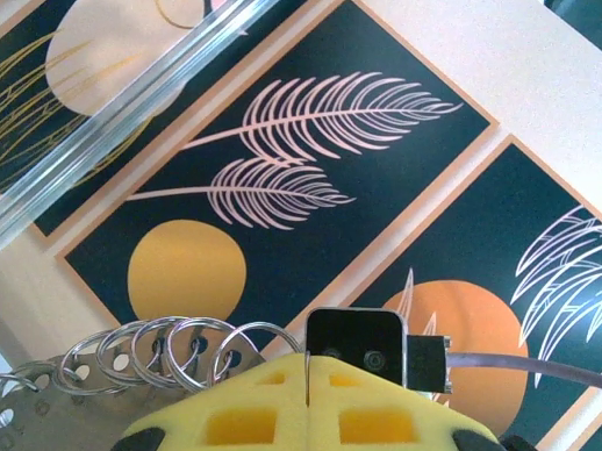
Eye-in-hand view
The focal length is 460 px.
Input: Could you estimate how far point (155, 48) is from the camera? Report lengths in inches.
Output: Around 26.5 in.
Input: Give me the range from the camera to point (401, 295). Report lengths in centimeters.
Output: Around 66.6 cm.
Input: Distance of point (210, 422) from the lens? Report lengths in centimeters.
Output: Around 7.0 cm.
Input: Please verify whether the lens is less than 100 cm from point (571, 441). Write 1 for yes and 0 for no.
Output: 1
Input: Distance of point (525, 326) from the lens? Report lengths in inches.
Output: Around 25.7 in.
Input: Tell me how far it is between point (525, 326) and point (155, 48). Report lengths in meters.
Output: Around 0.671 m.
